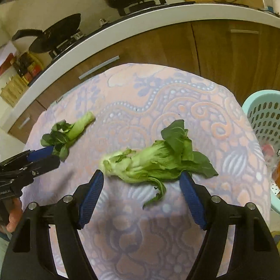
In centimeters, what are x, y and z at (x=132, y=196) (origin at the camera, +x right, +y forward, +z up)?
(-0.8, 12.9, -5.8)

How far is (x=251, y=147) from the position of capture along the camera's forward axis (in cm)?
10.2

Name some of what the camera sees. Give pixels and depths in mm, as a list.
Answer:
- large scrap (156, 161): 113 mm
- desk (186, 90): 169 mm

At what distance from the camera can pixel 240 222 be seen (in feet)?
0.176

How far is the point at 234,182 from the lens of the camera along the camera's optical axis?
0.314 ft

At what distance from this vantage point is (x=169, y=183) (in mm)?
121

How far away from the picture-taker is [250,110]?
0.188m

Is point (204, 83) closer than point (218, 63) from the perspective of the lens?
Yes

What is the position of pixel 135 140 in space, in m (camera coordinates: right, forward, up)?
(-0.005, 0.161, 0.000)

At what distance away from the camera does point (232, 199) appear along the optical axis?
0.295 ft

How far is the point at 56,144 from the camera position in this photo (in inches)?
7.45

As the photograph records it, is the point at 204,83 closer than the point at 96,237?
No

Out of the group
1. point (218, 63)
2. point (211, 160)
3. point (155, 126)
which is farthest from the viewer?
point (218, 63)

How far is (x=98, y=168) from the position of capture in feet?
0.528

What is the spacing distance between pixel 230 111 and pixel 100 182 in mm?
161

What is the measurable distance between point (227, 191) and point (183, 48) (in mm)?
382

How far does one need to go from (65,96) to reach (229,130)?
393 millimetres

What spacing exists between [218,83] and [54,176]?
1.860 feet
